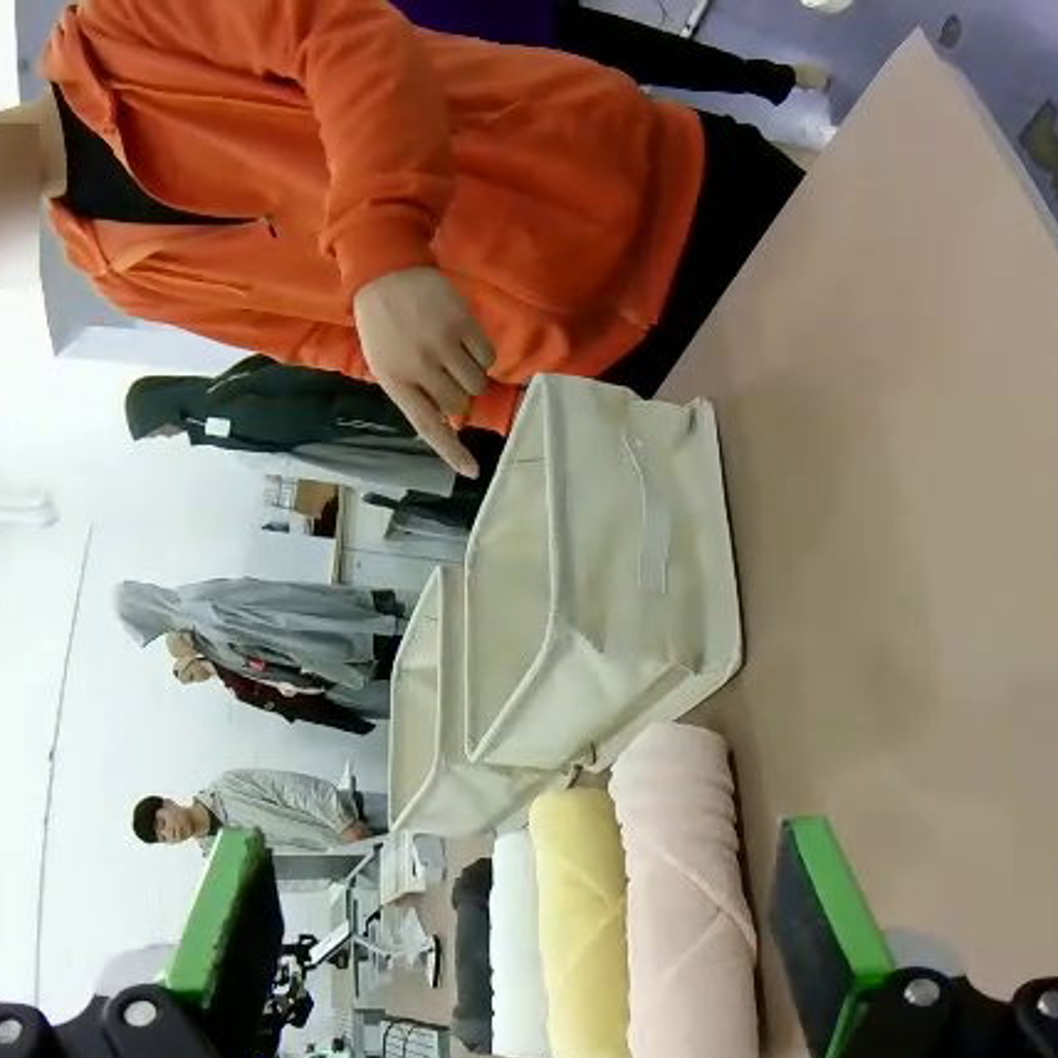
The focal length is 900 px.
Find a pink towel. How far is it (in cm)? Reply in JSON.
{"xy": [690, 925], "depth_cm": 49.1}
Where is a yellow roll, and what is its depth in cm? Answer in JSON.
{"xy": [579, 863], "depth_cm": 65.4}
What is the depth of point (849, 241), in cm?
48.5
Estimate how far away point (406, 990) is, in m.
2.456
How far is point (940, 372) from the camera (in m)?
0.408
